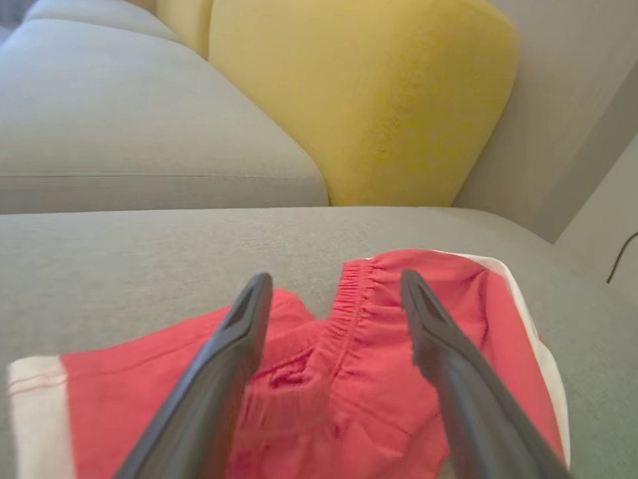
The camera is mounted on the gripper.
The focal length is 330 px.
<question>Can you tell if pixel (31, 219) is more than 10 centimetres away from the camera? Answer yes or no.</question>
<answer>yes</answer>
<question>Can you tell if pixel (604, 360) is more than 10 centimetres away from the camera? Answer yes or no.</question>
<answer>yes</answer>
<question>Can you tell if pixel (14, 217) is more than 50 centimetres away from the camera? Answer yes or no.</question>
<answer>no</answer>
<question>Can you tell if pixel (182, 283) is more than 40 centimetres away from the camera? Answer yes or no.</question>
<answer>no</answer>
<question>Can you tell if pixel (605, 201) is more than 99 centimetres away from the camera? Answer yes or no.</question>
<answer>no</answer>
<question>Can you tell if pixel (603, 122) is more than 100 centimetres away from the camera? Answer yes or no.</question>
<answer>no</answer>
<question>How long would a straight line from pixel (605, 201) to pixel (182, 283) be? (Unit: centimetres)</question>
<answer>approx. 89.7 centimetres</answer>
